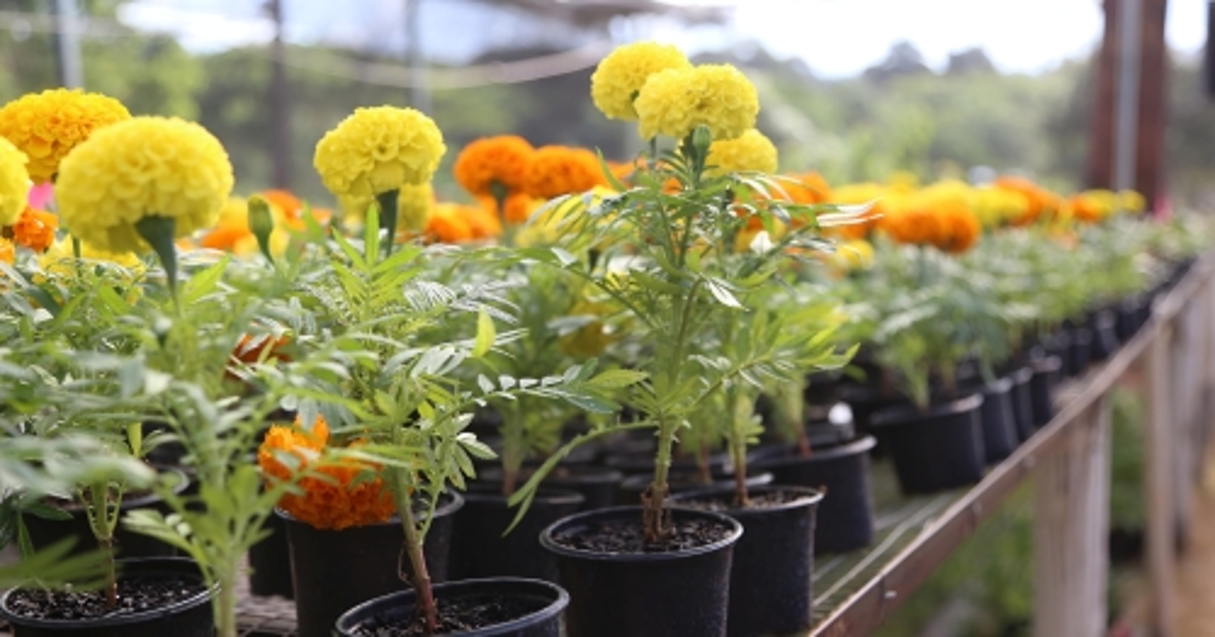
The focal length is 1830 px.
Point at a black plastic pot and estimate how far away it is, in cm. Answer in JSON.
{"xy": [120, 533], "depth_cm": 117.0}
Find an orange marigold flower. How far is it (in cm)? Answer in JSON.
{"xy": [324, 489], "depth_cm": 100.3}
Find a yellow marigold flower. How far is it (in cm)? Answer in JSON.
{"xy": [142, 181], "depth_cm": 78.6}
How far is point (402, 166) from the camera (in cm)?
98.6
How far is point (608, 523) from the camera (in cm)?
111.8
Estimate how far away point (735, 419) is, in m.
1.192
